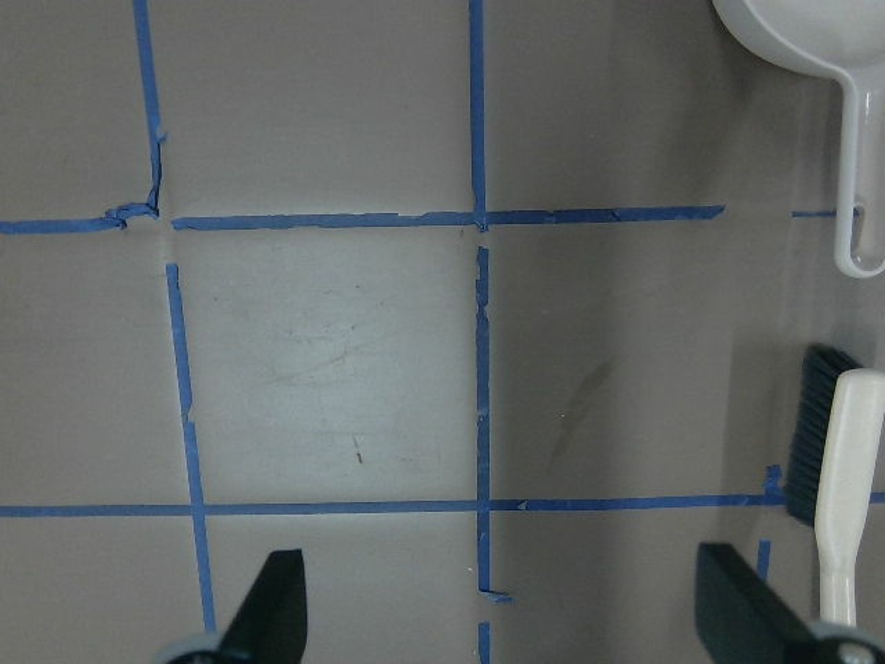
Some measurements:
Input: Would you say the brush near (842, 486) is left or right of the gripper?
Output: right
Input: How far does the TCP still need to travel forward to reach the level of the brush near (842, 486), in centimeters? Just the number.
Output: 31.0
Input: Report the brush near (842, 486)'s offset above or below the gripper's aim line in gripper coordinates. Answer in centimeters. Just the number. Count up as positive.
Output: -9.1
